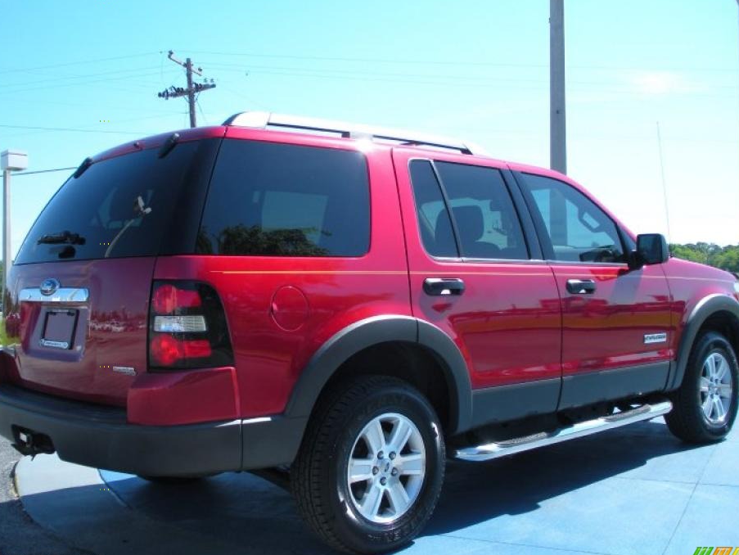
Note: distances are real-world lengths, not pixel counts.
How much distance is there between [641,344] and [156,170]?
3.36m

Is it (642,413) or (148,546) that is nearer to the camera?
(148,546)

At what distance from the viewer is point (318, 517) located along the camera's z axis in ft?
10.7

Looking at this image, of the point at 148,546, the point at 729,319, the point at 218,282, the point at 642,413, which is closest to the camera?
the point at 218,282

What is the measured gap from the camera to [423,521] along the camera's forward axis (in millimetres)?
3669

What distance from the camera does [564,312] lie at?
442 cm

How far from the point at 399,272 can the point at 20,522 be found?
2588mm

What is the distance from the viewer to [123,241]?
327 centimetres

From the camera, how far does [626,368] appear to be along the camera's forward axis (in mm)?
4879

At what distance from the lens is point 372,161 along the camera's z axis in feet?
12.5

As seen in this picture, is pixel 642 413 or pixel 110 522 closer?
pixel 110 522

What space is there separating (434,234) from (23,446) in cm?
230

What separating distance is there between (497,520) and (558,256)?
1.61m

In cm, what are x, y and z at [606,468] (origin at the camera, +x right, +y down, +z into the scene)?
(163, 132, 516)

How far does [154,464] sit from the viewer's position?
9.56 feet

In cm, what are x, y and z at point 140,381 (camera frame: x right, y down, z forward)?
(-92, 42, 297)

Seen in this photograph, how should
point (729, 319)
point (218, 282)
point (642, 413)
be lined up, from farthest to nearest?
point (729, 319)
point (642, 413)
point (218, 282)

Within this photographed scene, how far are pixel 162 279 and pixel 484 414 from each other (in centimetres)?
191

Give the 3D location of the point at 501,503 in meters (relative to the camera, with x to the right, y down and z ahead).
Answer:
(0.78, 1.34, 4.43)

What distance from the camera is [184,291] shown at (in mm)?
2971

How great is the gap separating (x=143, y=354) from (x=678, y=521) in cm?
293

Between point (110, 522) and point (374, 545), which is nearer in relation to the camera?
point (374, 545)

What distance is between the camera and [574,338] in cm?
449
